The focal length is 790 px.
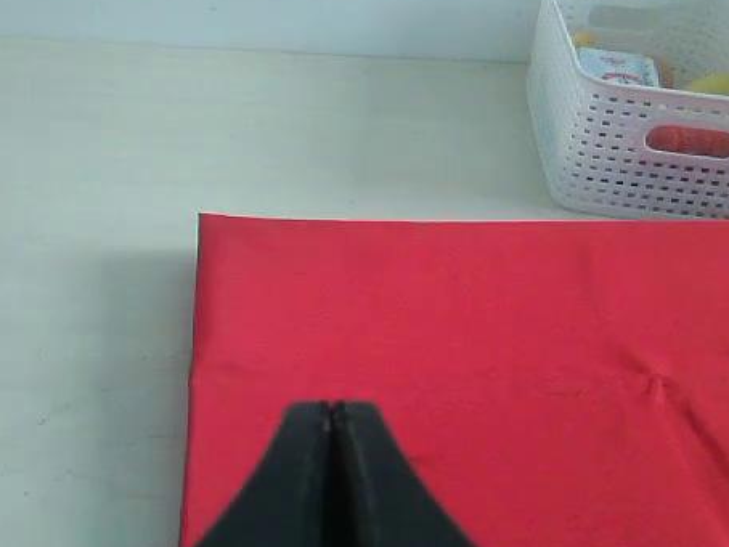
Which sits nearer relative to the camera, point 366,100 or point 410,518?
point 410,518

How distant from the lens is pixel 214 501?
289mm

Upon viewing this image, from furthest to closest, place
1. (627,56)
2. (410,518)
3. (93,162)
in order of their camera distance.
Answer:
(627,56) → (93,162) → (410,518)

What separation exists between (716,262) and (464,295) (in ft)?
0.478

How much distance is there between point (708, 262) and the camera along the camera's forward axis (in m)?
0.435

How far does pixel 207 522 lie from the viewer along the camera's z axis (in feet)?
0.927

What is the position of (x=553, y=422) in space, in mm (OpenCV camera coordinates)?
(80, 63, 343)

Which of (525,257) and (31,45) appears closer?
(525,257)

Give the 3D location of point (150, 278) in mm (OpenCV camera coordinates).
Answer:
(-112, 3, 407)

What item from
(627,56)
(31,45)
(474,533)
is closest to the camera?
(474,533)

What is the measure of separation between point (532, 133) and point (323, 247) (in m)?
0.239

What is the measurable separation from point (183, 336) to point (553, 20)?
0.344 m

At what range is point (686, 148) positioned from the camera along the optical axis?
0.464 meters

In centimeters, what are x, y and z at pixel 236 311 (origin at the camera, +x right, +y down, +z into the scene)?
(-6.0, 1.8, 36.6)

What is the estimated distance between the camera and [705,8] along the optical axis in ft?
2.025

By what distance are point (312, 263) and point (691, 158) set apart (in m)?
0.234

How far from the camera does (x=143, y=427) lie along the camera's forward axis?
331 mm

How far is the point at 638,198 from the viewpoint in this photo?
49.0cm

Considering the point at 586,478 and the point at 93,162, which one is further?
the point at 93,162

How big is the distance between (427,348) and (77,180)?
247 millimetres

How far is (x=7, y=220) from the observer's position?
43.5cm

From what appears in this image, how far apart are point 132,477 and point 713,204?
0.370m

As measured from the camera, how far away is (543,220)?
488 millimetres
